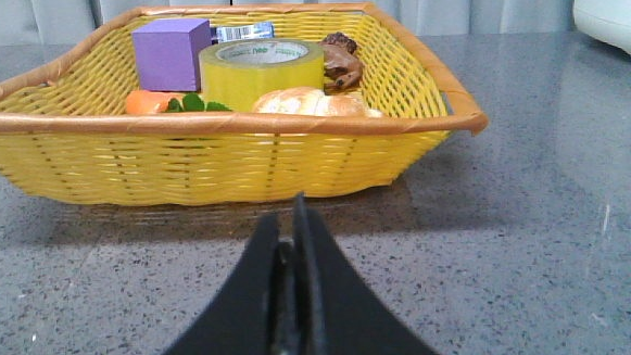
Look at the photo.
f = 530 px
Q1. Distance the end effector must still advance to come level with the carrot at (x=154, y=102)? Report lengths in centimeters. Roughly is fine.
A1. Roughly 25 centimeters.

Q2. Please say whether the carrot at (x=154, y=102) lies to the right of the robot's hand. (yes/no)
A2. No.

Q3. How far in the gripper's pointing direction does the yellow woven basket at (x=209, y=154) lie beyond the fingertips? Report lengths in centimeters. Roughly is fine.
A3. Roughly 15 centimeters.

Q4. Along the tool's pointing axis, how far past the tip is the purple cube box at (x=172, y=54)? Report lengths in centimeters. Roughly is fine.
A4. Roughly 40 centimeters.

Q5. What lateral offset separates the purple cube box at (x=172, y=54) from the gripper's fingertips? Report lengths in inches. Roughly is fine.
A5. 4 inches left.

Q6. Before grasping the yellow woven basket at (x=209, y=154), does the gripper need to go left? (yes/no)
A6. Yes.

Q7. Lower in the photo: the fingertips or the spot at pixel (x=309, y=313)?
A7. The spot at pixel (x=309, y=313).

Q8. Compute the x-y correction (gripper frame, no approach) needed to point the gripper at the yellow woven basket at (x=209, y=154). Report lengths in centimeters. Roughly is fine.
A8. 4 centimeters left; 5 centimeters down.

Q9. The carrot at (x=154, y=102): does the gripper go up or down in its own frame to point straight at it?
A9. Down.

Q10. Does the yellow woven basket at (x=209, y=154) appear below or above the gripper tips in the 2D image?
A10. Above.

